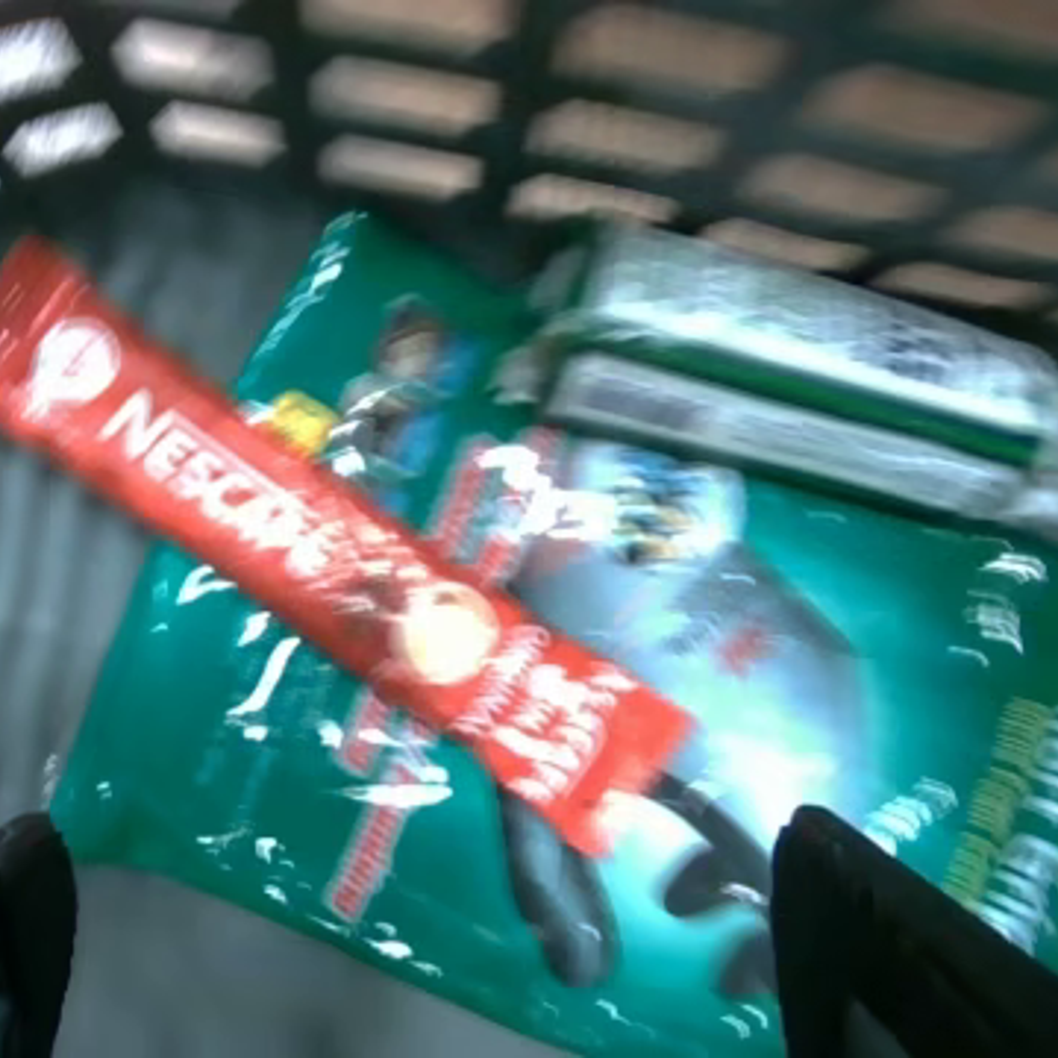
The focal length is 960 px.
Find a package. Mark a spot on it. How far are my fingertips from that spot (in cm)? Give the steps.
Where the fingertips would meet: at (419, 869), depth: about 9.5 cm
Package: at (709, 354), depth: about 16.4 cm
Forward = object depth - fingertip depth = 16.4 - 9.5 = 6.9 cm
Right of the fingertips: about 4.9 cm
Down from the fingertips: about -6.4 cm
Total distance = sqrt(forward^2 + right^2 + down^2) = sqrt(6.9^2 + 4.9^2 + (-6.4)^2) = 10.6 cm
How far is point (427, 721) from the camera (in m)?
0.18
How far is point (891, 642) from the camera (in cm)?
19.0
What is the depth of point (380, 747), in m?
0.18
